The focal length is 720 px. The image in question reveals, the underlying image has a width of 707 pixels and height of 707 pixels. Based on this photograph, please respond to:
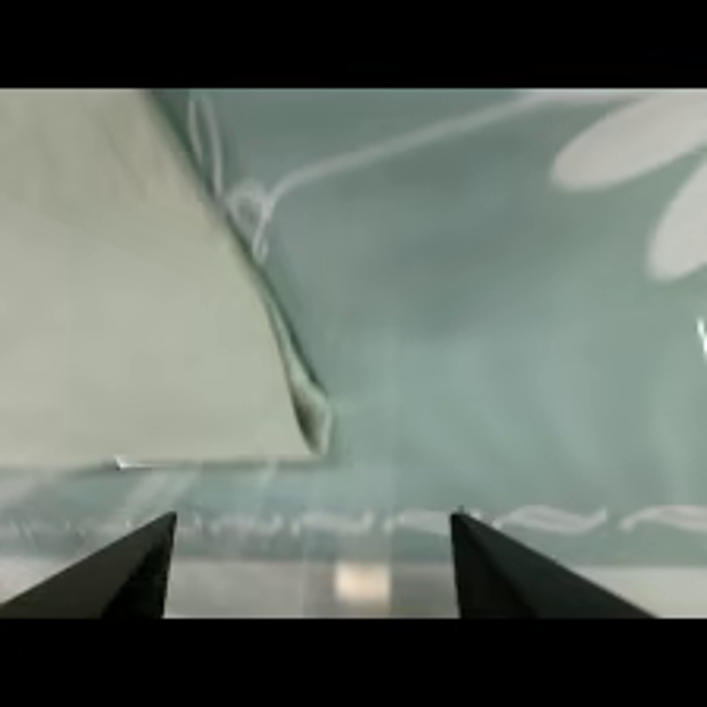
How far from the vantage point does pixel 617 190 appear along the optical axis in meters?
0.163

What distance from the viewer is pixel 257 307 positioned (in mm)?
218

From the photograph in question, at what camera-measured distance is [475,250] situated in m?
0.184

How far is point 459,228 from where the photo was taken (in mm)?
182

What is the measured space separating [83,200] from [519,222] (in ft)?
0.413

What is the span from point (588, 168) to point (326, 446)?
12.2cm

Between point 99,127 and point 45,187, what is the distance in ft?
0.101

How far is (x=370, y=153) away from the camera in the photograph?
0.581 ft

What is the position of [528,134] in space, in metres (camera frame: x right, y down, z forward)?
(0.050, -0.058, 0.162)

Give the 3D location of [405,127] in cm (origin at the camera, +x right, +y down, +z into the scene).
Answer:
(2.3, -6.3, 17.1)

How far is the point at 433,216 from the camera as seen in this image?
182mm

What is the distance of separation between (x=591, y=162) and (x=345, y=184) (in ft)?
0.191

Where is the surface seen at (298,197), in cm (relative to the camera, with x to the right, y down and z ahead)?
(-0.2, -5.2, 19.1)

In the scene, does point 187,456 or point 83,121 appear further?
point 187,456

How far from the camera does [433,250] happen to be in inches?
7.38

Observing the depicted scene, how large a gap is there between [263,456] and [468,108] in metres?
0.140

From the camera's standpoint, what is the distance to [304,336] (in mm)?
219

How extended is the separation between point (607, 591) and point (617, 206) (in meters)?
0.085

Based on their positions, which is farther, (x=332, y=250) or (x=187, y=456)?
(x=187, y=456)

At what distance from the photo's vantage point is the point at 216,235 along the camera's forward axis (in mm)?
207
